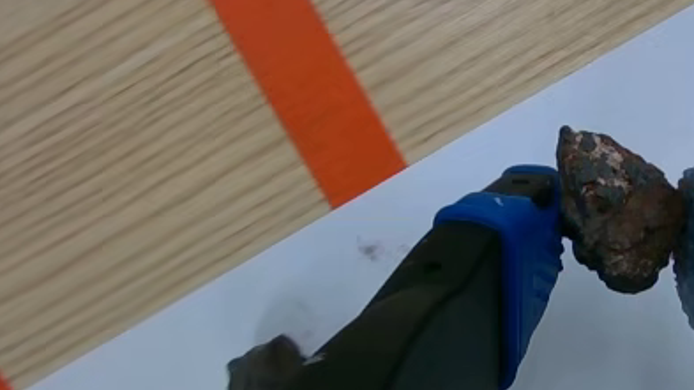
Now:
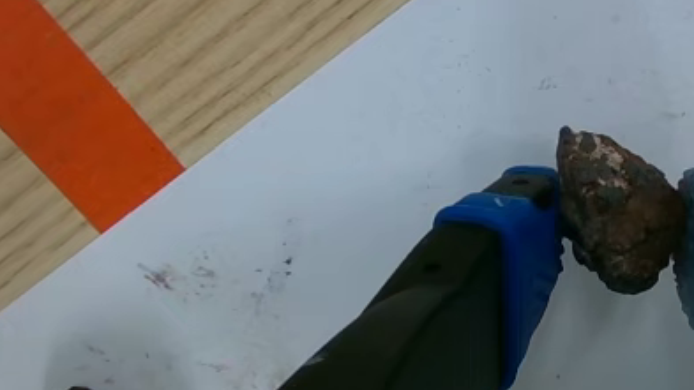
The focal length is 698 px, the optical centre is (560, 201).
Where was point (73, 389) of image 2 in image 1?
[279, 337]
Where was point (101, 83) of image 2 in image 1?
[360, 97]
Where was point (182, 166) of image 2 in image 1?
[406, 164]
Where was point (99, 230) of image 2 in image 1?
[332, 207]
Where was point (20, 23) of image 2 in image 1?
[314, 48]
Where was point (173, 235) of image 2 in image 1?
[387, 217]
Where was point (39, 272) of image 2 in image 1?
[277, 236]
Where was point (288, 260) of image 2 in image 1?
hidden
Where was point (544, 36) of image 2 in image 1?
[685, 95]
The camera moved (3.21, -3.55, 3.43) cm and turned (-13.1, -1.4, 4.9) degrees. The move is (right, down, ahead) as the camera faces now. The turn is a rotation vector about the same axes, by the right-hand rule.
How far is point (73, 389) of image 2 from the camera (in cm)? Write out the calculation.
Same point in image 1: (279, 337)
Lens distortion: too large to triangulate
Estimated depth: about 12.7 cm
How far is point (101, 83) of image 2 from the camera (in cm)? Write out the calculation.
Same point in image 1: (360, 97)
Lens distortion: too large to triangulate
Estimated depth: about 11.5 cm
